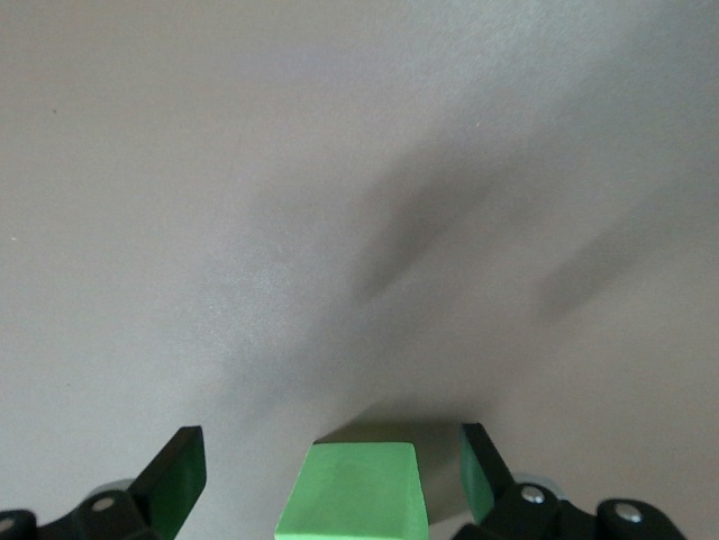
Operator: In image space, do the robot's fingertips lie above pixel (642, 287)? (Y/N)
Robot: N.
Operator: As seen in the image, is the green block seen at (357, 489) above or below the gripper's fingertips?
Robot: Below.
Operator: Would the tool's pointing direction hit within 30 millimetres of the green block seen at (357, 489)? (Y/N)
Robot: N.
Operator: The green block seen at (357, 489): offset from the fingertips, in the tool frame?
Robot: Right 9 millimetres / down 54 millimetres / forward 44 millimetres.
